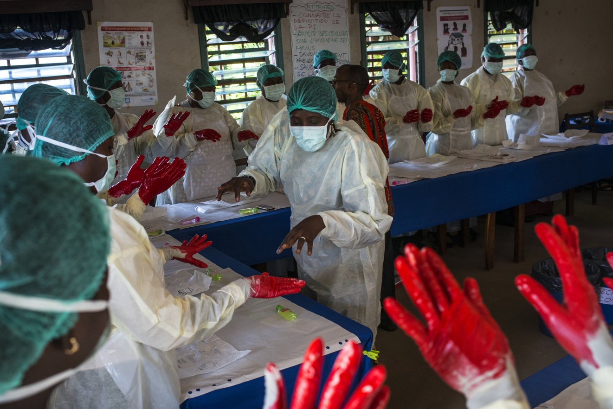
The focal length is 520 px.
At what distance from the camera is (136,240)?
1.35 m

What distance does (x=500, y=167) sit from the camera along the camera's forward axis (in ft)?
14.0

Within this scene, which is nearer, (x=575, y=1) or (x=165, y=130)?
(x=165, y=130)

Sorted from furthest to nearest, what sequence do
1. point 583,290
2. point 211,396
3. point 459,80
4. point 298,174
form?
point 459,80, point 298,174, point 211,396, point 583,290

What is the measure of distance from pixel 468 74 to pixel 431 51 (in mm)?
825

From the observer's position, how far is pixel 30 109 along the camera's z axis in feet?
9.06

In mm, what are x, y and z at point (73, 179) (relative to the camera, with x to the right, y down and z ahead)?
(-307, -33, 677)

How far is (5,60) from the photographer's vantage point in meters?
4.77

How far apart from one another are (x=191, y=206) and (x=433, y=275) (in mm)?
2954

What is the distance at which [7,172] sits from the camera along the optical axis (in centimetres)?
61

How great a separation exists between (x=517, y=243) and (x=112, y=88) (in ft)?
12.1

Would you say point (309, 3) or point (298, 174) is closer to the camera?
point (298, 174)

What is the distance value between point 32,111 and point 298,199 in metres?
1.52

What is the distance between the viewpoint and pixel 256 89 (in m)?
6.02

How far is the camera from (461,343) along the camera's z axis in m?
0.73

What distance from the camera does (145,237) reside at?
142cm

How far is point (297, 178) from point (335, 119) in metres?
0.34

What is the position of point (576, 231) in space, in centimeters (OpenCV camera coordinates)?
(46, 5, 89)

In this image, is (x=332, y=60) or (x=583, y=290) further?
(x=332, y=60)

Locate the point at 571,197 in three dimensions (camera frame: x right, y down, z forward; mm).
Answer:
(2930, -78, 5806)

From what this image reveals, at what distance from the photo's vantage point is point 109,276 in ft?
4.16

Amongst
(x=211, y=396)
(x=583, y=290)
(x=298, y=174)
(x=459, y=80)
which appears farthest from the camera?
(x=459, y=80)

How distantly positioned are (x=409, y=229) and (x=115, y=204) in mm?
2190
